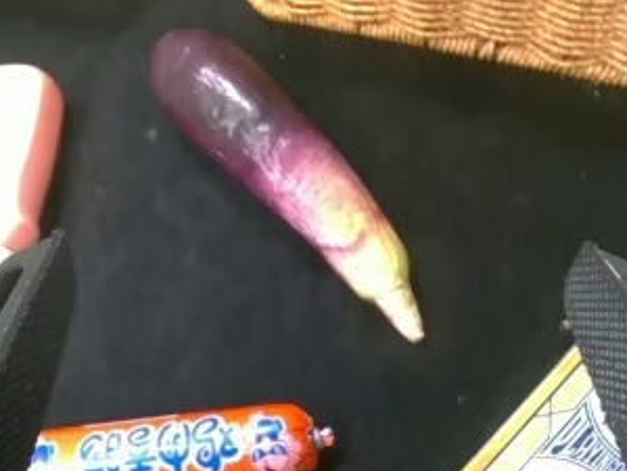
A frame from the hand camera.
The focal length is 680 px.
<question>Distance of the sausage at column 170, row 459 relative to the spot at pixel column 573, row 13? (Unit: mm) A rough figure will do. Just the number.</question>
<answer>215</answer>
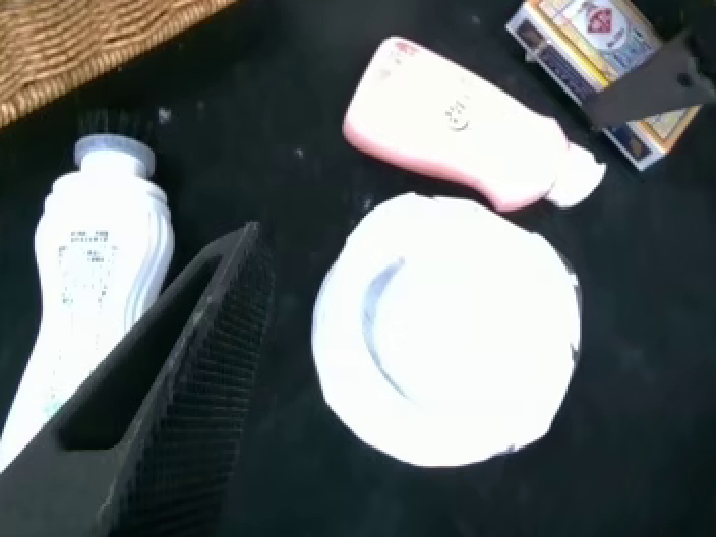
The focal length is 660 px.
<question>Distance of the spot at pixel column 196, row 21 relative to the white lid at column 446, row 326? (Unit: mm) A rough figure will do. Just the number.</question>
<answer>177</answer>
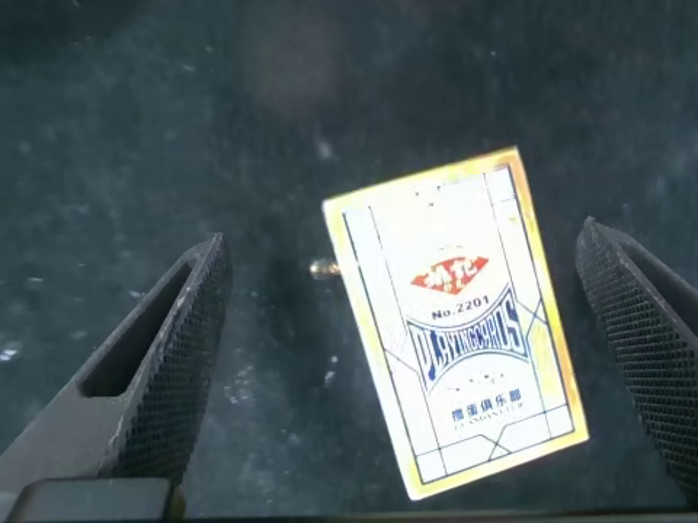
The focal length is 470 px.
<question>Distance of the flat playing-card box at column 458, row 315 relative to the black worktop at column 86, row 131? (Unit: mm) A rough figure will do. Just the number.</question>
<answer>125</answer>
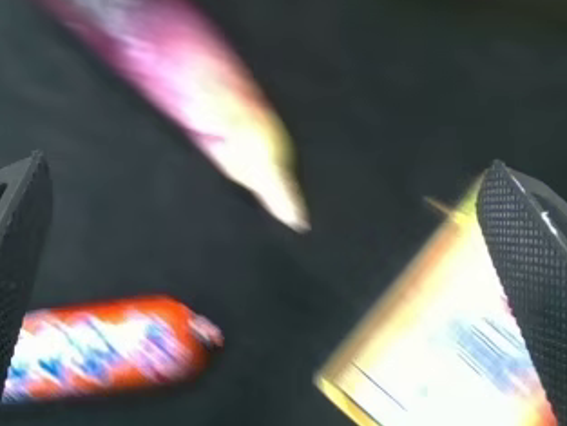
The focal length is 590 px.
<question>Distance of the spot at pixel column 477, row 11 relative to the box at column 453, row 374? (Unit: mm) A rough figure will do. Just the number.</question>
<answer>130</answer>
